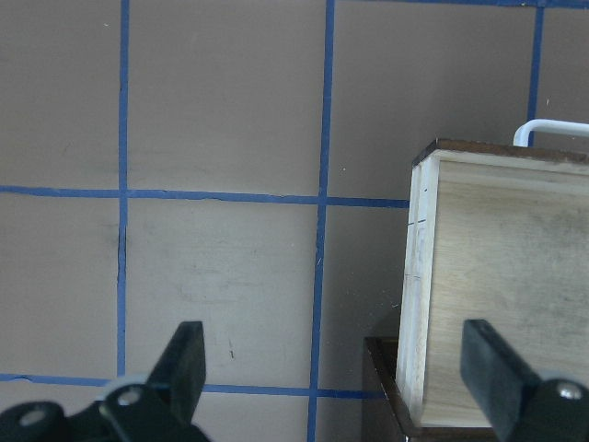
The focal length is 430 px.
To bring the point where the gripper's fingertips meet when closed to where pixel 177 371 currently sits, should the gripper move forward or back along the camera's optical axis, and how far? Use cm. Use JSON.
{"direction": "back", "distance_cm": 4.4}

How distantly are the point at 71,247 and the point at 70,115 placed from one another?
158mm

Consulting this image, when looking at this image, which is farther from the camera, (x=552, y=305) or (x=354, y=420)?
(x=354, y=420)

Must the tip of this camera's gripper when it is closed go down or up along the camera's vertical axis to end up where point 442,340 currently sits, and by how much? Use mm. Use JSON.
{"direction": "down", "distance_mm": 73}

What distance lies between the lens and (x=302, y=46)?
1.646ft

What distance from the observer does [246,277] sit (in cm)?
52.2

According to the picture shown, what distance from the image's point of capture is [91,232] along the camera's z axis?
1.708ft

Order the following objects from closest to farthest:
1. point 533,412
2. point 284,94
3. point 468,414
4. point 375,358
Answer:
point 533,412 < point 468,414 < point 375,358 < point 284,94

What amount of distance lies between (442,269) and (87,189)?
414mm

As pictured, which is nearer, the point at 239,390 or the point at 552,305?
the point at 552,305

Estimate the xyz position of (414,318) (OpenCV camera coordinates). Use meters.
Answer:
(0.098, 0.086, 0.374)

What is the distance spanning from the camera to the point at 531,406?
9.3 centimetres

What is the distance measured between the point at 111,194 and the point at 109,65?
0.152m

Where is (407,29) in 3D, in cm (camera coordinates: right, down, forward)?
(12.2, -22.2, 49.9)

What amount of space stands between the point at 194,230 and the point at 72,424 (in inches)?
16.94

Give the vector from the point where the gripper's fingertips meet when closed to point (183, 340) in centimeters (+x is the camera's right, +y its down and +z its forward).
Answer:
(-4.7, -0.3, -3.1)

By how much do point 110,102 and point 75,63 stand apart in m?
0.061

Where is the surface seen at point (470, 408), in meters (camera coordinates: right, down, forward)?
(0.155, 0.173, 0.394)

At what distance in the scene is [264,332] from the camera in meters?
0.526

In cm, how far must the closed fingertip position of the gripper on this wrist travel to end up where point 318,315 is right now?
37.3

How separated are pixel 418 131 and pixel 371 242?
0.143 meters

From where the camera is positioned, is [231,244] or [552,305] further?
[231,244]

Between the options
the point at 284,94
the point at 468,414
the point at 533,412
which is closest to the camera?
the point at 533,412

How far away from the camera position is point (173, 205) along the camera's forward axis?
0.517 metres

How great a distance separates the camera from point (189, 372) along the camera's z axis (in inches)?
4.96

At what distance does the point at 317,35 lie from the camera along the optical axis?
501 mm

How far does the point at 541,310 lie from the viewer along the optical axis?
0.401 meters
